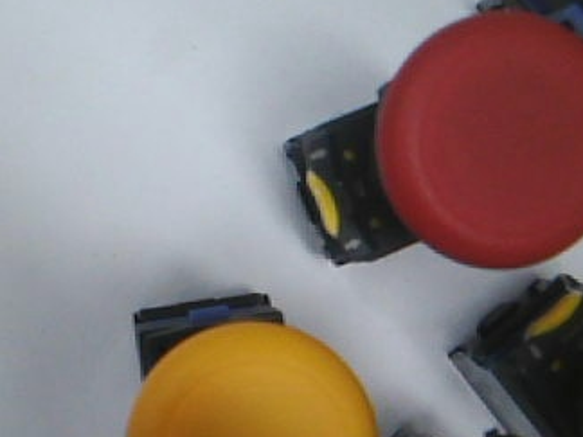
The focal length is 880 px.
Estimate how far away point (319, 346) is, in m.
0.134
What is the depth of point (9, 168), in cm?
19.7
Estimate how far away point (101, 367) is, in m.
0.203
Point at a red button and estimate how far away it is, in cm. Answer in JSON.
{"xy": [502, 115], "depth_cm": 13.3}
